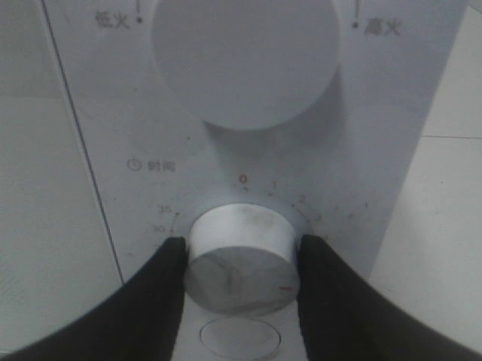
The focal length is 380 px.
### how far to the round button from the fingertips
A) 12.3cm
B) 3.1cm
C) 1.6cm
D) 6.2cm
D) 6.2cm

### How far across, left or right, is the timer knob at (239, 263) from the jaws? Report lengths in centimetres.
left: 0.1cm

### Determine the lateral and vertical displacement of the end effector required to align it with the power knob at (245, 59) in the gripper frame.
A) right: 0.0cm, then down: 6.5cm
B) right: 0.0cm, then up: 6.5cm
B) right: 0.0cm, then up: 6.5cm

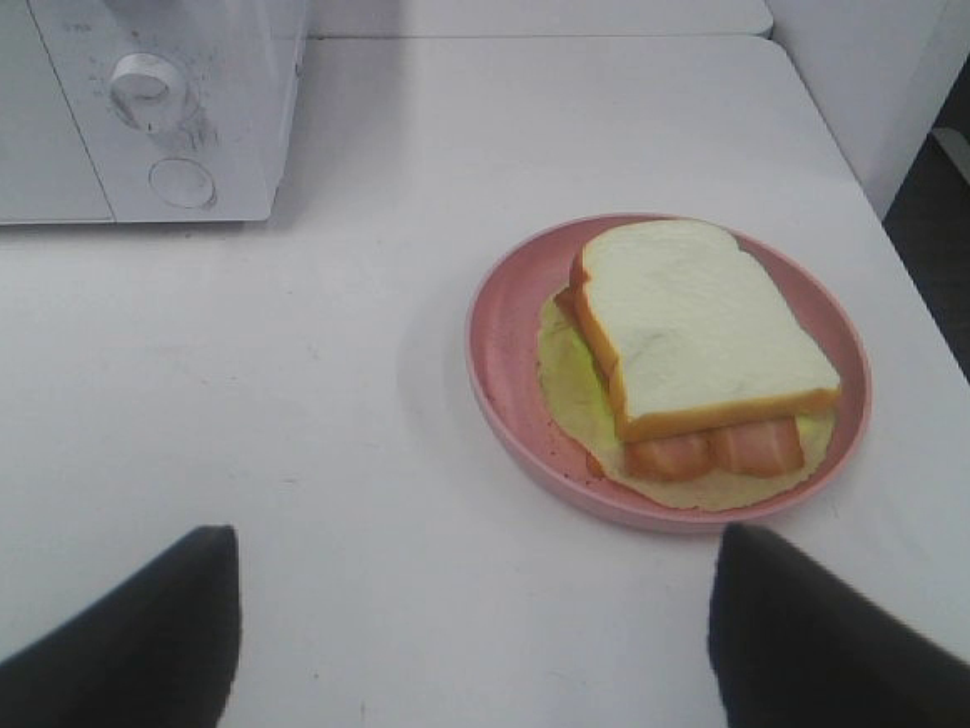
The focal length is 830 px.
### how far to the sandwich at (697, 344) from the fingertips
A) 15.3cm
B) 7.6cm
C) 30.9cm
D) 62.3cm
C) 30.9cm

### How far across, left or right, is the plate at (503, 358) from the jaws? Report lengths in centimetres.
right: 2.0cm

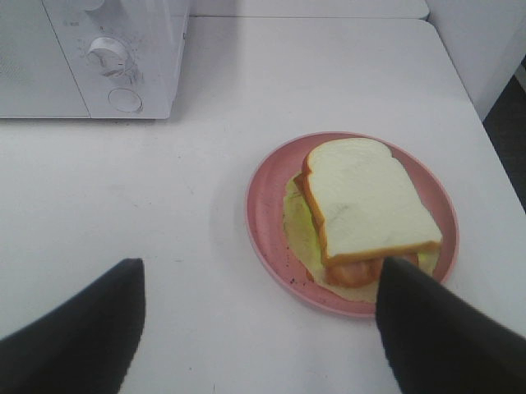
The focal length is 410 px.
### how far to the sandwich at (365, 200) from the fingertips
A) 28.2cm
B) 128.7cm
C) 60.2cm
A) 28.2cm

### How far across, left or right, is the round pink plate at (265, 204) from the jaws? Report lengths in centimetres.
right: 0.9cm

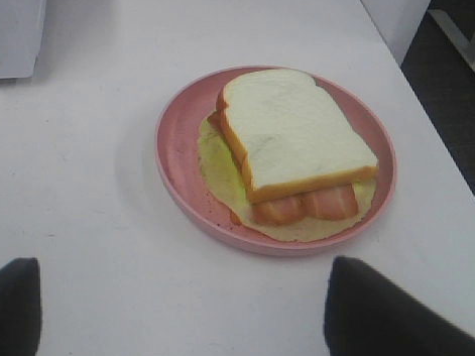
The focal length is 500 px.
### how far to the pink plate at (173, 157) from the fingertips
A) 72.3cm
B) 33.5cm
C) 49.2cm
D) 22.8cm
B) 33.5cm

